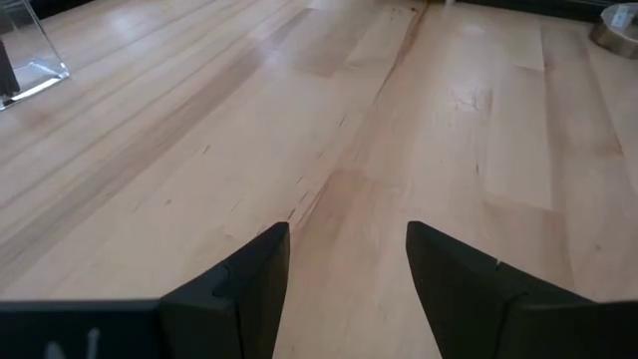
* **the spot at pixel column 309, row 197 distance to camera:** 0.196 meters
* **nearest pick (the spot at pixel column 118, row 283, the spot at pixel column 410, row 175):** The spot at pixel column 118, row 283
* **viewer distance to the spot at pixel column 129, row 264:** 0.162 meters
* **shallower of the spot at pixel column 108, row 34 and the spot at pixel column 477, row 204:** The spot at pixel column 477, row 204
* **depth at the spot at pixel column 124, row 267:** 0.161 meters
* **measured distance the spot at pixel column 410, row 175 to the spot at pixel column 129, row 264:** 0.170 meters
